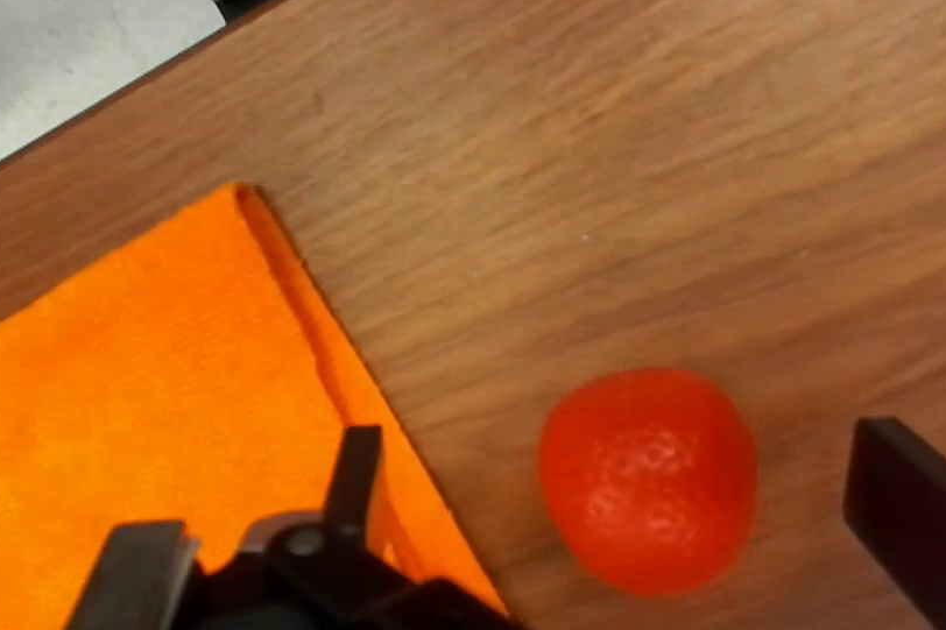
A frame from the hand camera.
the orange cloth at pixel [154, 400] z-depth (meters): 0.204
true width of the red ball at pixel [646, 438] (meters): 0.041
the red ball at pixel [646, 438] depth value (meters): 0.158
